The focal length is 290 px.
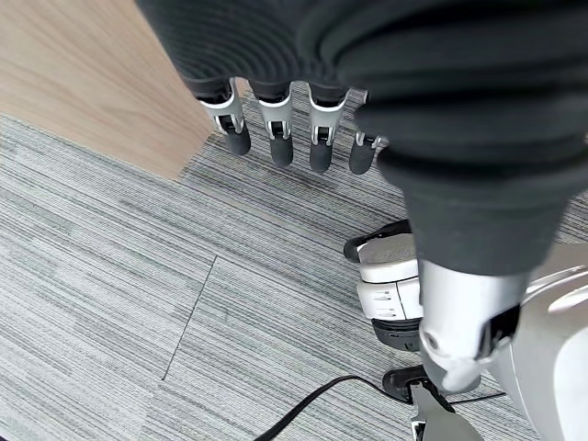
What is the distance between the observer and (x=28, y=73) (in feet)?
0.90

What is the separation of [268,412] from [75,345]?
45.0 centimetres

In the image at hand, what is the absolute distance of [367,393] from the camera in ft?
1.84

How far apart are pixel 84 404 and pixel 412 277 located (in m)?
0.75

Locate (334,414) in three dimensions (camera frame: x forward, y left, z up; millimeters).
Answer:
(566, -68, -350)

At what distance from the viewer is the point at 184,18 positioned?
6.2 cm

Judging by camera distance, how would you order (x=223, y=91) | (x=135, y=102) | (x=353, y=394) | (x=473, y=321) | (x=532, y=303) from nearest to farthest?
(x=473, y=321) < (x=223, y=91) < (x=532, y=303) < (x=135, y=102) < (x=353, y=394)

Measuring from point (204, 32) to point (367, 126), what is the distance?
0.04m

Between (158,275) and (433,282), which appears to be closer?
(433,282)

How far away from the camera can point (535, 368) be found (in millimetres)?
137

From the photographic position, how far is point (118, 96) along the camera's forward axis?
36.6 cm

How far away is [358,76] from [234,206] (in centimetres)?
57.3

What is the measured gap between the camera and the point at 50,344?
2.120ft

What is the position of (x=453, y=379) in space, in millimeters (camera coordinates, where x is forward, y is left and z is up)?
(141, -75, -70)

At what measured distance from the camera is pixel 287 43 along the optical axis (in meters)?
0.06

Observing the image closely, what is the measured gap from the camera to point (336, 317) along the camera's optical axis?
22.52 inches

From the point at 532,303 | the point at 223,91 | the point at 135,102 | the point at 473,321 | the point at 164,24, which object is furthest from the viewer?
the point at 135,102

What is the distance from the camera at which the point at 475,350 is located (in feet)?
0.33

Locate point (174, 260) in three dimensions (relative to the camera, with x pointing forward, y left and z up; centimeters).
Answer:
(61.8, 27.0, -5.2)

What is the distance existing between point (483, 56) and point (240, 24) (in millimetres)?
47

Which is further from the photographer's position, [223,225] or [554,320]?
[223,225]

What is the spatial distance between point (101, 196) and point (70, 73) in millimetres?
406

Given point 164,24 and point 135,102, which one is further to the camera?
point 135,102
